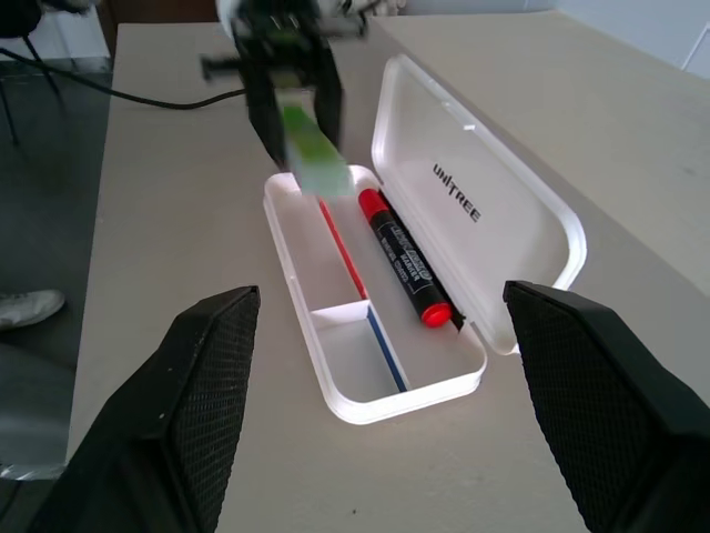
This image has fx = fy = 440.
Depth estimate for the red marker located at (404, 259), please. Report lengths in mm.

279 mm

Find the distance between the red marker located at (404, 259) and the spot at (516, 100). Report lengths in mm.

330 mm

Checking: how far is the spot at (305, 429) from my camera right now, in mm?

216 mm

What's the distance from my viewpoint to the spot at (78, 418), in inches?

8.4 in

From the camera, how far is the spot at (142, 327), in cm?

25.3 cm

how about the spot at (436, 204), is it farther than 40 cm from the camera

no

